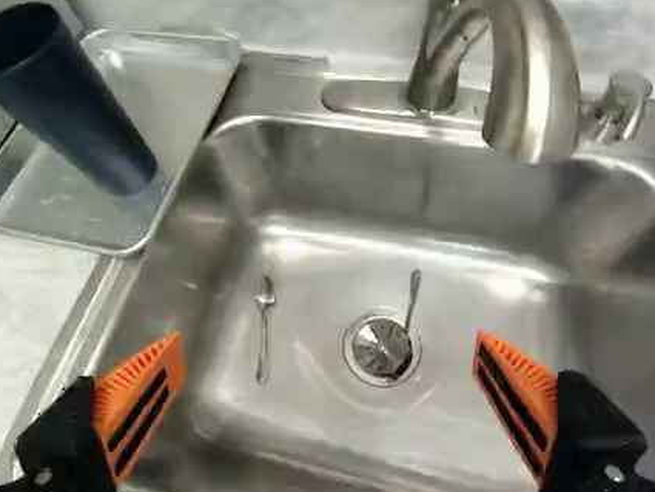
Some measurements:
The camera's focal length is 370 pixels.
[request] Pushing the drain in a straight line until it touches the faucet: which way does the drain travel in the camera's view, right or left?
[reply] right
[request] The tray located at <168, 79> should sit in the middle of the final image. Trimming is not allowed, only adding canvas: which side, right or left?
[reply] left
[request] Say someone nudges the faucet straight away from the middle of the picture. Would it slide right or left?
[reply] right
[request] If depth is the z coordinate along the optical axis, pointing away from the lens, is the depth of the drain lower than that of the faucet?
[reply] no
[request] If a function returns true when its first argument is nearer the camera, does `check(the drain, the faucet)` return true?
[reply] no
